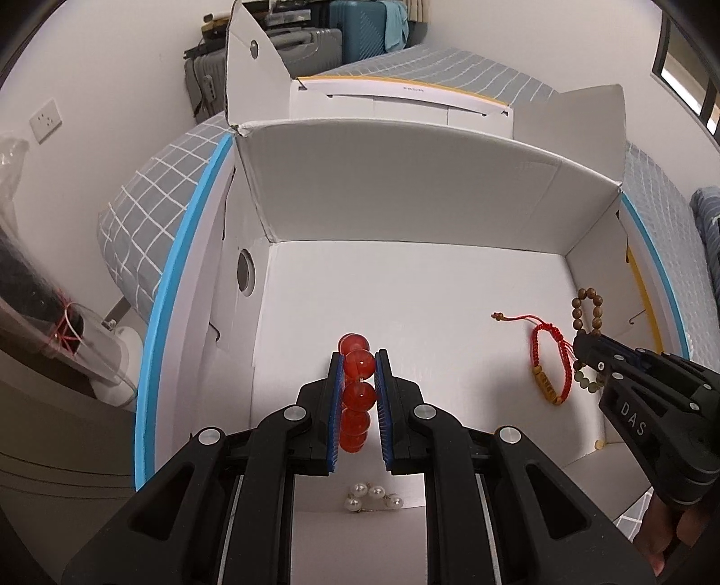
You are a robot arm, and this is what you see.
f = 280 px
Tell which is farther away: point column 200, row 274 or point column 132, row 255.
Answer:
point column 132, row 255
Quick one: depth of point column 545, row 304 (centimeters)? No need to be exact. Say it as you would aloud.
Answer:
twenty-three centimetres
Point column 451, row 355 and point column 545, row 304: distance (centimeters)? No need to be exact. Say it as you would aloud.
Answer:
twelve centimetres
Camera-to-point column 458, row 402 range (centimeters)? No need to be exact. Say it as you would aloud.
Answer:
eighteen centimetres
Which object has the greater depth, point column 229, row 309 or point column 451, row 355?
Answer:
point column 451, row 355
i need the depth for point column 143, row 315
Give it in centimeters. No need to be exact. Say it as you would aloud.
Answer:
twenty-five centimetres
